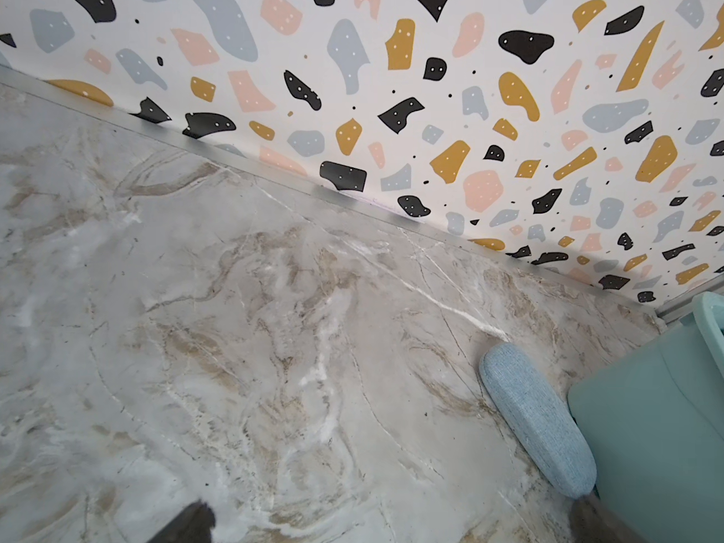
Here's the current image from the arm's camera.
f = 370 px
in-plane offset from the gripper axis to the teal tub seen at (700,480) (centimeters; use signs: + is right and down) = [25, 17]
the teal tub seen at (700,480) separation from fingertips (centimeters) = 34
